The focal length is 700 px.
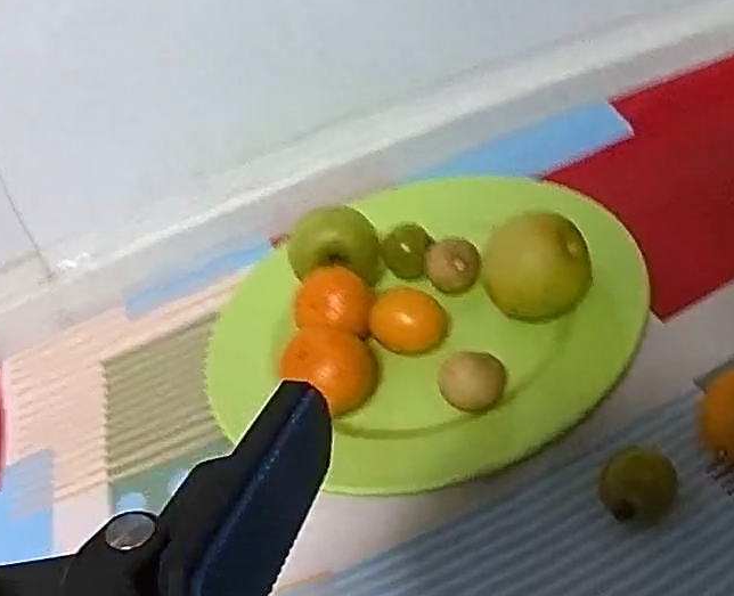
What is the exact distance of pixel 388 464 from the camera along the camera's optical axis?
27.2 cm

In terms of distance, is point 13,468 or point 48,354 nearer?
point 13,468

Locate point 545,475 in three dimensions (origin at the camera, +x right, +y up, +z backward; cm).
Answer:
(6.6, -7.1, -26.2)

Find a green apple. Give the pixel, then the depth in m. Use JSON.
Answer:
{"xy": [333, 239], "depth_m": 0.356}

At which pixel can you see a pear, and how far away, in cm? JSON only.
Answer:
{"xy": [538, 264], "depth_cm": 29.7}

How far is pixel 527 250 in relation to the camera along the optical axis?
299 mm

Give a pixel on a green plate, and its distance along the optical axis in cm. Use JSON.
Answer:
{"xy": [572, 399], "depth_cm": 26.5}

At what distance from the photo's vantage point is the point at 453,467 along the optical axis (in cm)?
25.8

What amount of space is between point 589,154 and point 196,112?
9.67 inches

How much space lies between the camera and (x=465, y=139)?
44.0 centimetres

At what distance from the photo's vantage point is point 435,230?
0.393 metres

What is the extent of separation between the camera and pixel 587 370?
27.5 centimetres

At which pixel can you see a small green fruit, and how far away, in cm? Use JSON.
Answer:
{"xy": [638, 484], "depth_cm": 22.0}

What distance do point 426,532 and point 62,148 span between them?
0.299m

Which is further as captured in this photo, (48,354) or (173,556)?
(48,354)

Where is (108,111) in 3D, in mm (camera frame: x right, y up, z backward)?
(-158, 102, -386)

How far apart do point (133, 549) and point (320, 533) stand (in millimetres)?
201

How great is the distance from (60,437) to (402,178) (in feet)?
0.867

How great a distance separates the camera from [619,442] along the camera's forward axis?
0.261 metres

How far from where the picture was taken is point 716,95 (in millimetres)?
424
